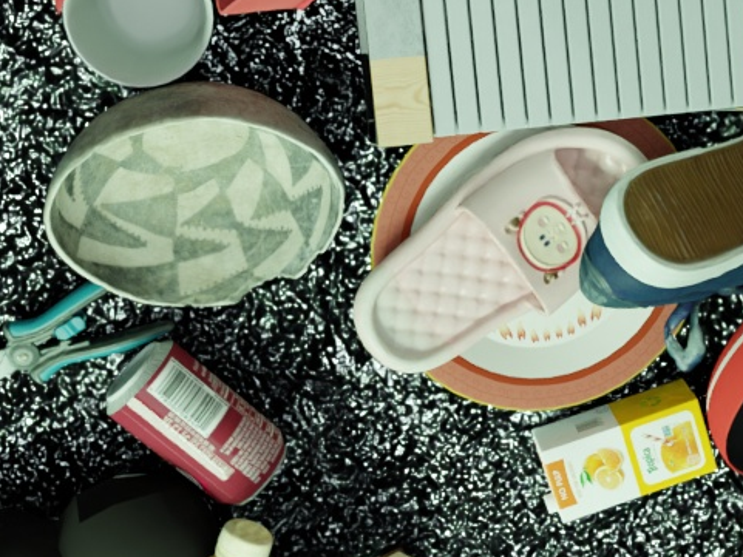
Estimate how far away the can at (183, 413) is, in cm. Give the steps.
Edge pixels: (125, 364), (269, 481)
Physical size across the view ≈ 12.4 cm
Size in pixels = √((269 − 125)² + (481 − 364)²) = 186 px
Focal length ≈ 1420 px
Depth = focal length × physical size / size in pixels = 1420 × 12.4 / 186 = 94.7 cm
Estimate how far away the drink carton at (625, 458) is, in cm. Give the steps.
Edge pixels: (545, 476), (704, 422)
Physical size across the view ≈ 12.0 cm
Size in pixels = √((704 − 545)² + (476 − 422)²) = 168 px
Depth = focal length × physical size / size in pixels = 1420 × 12.0 / 168 = 101.4 cm
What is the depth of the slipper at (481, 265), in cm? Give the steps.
Edge pixels: (383, 367), (617, 133)
Physical size across the view ≈ 21.5 cm
Size in pixels = √((617 − 383)² + (367 − 133)²) = 331 px
Depth = focal length × physical size / size in pixels = 1420 × 21.5 / 331 = 92.2 cm
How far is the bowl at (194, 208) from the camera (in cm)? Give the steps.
Edge pixels: (46, 195), (346, 193)
Physical size across the view ≈ 18.5 cm
Size in pixels = √((346 − 46)² + (195 − 193)²) = 300 px
Depth = focal length × physical size / size in pixels = 1420 × 18.5 / 300 = 87.6 cm
